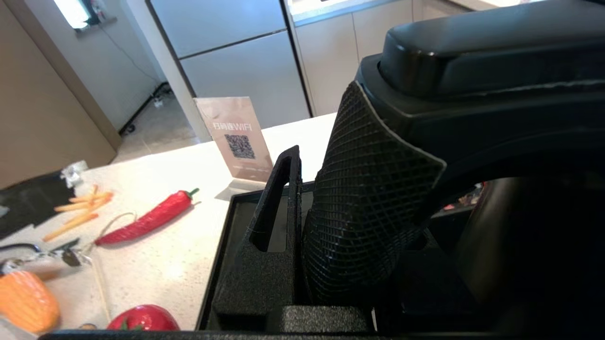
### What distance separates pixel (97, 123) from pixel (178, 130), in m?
0.67m

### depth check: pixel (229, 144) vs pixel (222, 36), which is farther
pixel (222, 36)

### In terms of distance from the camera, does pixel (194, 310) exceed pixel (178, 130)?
no

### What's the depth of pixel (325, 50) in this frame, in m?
1.71m

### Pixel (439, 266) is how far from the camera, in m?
0.08m

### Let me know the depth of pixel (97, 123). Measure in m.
2.64m

